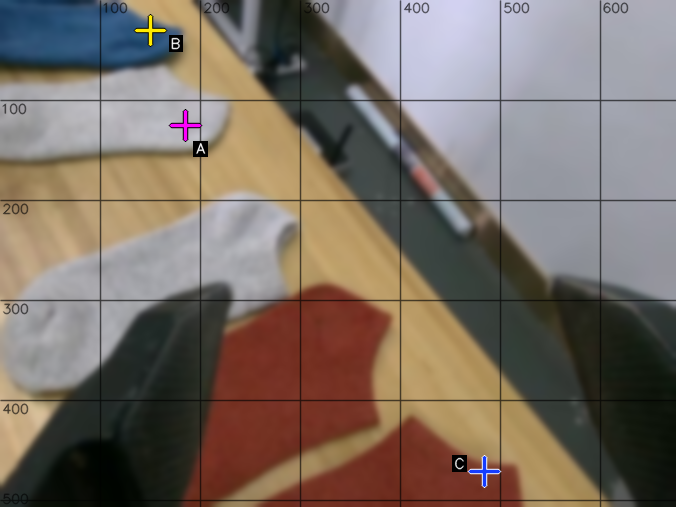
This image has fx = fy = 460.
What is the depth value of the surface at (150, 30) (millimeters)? 388
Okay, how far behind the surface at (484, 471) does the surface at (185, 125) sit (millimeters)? 94
